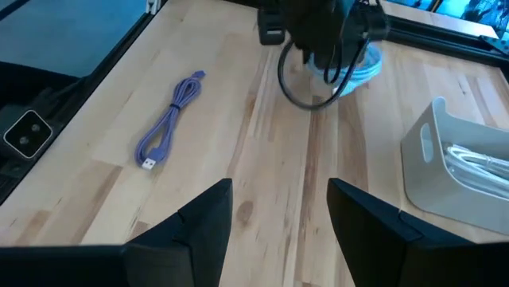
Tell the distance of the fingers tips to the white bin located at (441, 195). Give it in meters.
0.276 m
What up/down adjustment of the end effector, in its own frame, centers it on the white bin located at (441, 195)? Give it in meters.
down: 0.104 m
